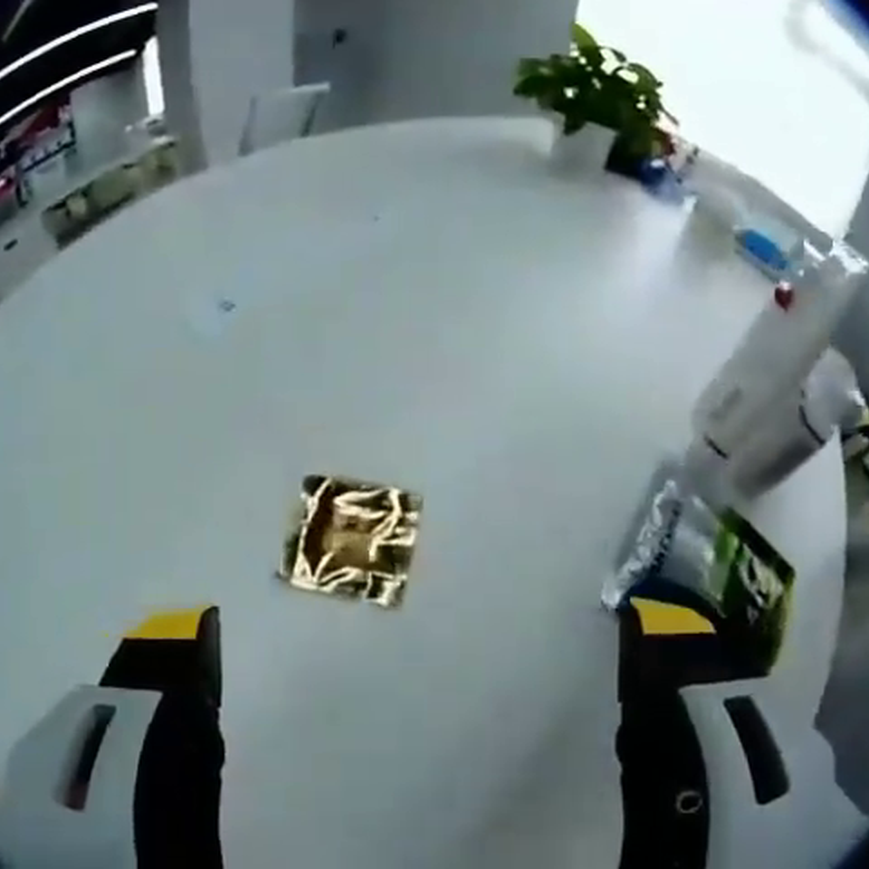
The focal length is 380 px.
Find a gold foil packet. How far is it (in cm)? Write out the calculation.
Position in the image: (352, 538)
Opposite edges: (293, 526), (412, 551)
Size in pixels = sqrt((412 - 293)^2 + (551 - 526)^2) = 122 px
Physical size ≈ 6.2 cm
Distance from the camera = focal length * physical size / size in pixels = 380 * 6.2 / 122 = 19.3 cm
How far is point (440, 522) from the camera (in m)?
0.194
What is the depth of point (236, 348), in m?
0.261
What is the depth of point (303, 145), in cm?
64.3
